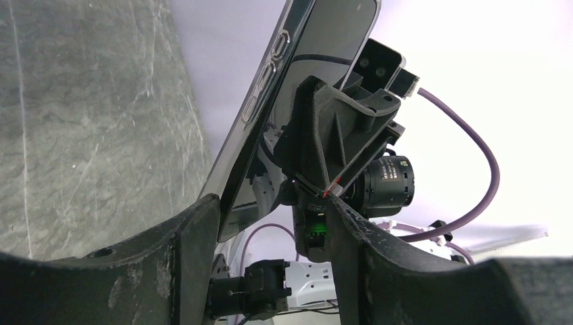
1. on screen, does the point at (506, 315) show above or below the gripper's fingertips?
below
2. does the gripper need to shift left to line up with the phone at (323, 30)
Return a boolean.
false
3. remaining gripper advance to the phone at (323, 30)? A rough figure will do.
4 centimeters
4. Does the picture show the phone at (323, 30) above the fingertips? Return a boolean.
true
